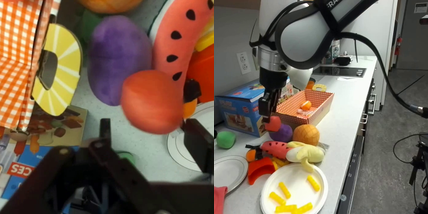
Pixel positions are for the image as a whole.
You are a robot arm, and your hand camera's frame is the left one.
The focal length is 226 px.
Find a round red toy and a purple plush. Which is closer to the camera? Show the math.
Round red toy: pixel (152, 101), depth: about 15.1 cm
Purple plush: pixel (118, 58), depth: about 19.0 cm
Compare the depths: 15.1 < 19.0
Answer: round red toy
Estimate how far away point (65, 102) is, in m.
0.178
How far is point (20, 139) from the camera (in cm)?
26.0
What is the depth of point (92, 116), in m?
0.350
